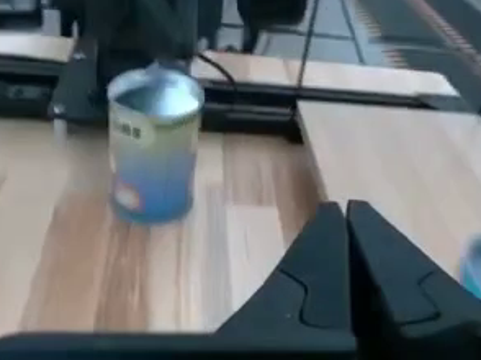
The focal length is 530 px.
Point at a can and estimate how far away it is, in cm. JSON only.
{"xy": [154, 94], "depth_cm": 36.8}
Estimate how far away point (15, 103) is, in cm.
48.0
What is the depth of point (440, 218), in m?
0.39
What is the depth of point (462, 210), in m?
0.41
